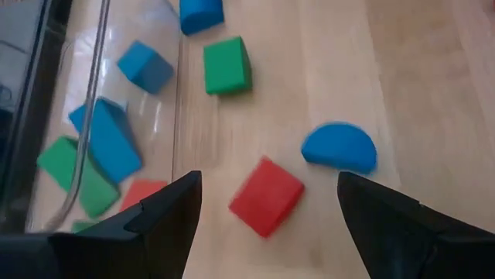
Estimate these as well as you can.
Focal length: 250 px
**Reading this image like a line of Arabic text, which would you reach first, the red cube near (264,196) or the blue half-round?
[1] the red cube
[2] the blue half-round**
2

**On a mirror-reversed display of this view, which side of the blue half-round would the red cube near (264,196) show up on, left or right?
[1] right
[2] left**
1

